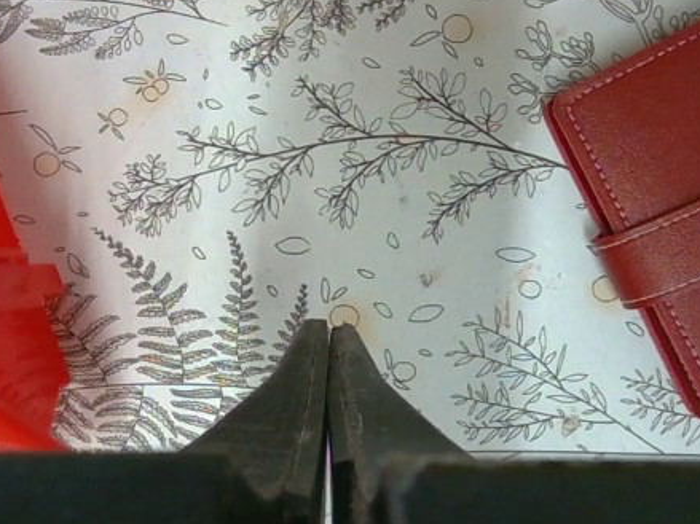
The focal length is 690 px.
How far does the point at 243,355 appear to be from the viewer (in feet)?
0.700

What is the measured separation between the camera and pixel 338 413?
9.4 centimetres

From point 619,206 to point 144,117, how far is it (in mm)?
143

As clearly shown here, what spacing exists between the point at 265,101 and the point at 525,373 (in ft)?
0.376

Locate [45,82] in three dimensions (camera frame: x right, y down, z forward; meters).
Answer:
(-0.097, -0.057, 0.216)

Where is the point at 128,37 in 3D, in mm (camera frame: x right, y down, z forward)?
(-70, -71, 214)

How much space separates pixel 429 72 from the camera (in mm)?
209

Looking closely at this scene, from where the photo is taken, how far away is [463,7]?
0.208 metres

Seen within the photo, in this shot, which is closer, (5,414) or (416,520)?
(416,520)

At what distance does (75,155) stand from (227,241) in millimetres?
56

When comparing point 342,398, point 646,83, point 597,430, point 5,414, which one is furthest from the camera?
point 597,430

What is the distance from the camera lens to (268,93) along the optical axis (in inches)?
8.34

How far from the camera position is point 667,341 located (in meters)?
0.191

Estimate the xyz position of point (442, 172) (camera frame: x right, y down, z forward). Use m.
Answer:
(0.028, -0.027, 0.209)

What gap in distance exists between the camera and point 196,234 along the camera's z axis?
21.4cm

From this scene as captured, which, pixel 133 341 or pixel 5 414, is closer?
pixel 5 414

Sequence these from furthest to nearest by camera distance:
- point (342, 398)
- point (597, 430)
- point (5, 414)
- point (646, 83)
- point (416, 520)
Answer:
point (597, 430)
point (646, 83)
point (5, 414)
point (342, 398)
point (416, 520)

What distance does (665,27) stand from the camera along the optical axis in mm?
205

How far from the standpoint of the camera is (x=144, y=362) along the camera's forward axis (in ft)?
0.706

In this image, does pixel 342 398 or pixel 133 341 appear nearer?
pixel 342 398

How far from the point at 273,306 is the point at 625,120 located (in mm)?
114

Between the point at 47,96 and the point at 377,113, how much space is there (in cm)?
10.5

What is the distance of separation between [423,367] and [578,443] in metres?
0.051
